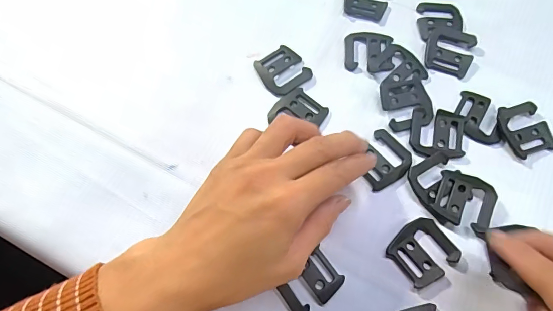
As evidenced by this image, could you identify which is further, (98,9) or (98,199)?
(98,9)

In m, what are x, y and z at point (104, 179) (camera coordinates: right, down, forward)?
(-0.123, 0.017, 0.277)

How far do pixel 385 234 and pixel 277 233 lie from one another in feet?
0.312

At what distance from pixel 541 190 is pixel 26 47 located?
41.5 centimetres

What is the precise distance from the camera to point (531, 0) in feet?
1.104

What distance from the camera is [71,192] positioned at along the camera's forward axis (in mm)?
273

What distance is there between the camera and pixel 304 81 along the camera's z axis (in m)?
0.304

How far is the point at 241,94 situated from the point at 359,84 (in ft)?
0.305

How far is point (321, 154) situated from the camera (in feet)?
0.741

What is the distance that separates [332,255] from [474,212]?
4.04 inches

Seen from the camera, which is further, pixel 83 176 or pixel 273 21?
pixel 273 21

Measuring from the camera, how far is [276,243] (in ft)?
0.657

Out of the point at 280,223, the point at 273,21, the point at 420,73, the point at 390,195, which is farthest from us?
the point at 273,21

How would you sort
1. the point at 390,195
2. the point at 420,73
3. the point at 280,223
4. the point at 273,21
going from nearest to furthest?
the point at 280,223 → the point at 390,195 → the point at 420,73 → the point at 273,21

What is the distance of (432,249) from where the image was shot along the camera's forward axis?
25.3 centimetres

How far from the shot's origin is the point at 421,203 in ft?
0.872

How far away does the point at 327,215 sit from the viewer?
0.768 feet

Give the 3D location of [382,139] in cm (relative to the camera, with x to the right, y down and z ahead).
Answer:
(7.8, -1.2, 28.4)

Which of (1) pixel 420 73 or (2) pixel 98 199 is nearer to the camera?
(2) pixel 98 199

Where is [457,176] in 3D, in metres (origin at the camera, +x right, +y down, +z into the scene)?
(0.125, 0.014, 0.267)

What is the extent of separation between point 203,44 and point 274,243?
0.194 meters

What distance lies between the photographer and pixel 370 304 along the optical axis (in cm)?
24.2

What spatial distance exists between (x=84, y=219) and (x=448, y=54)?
0.300 metres
